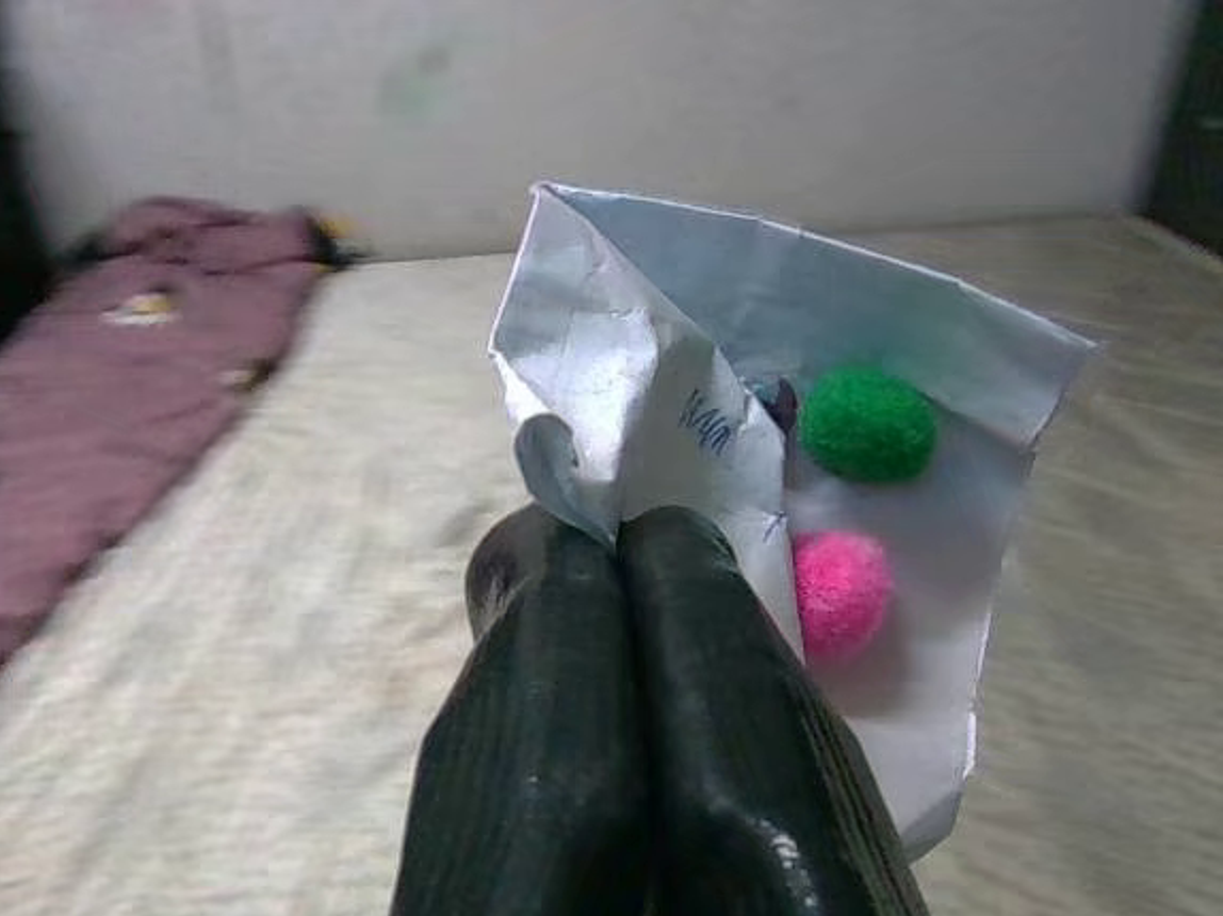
### A person stands in front of the camera, facing it. Which of their hands, left or right, is nearer to the green pom-pom?
left

### To grab the green pom-pom from the side while staying clear of the silvery plastic packet at [642, 309], approach from its right or left side, camera's view?
right

### Suppose the photo is turned upside down. Does the pink pompom end up nearer the bottom than the green pom-pom?
no

### To move the pink pompom off the picture by the shortest route, should it be slid right or left?
right

### Suppose a gust pushed the silvery plastic packet at [642, 309] leftward in the camera's view. Would that bring it nearer to the pink pompom side to side?
no

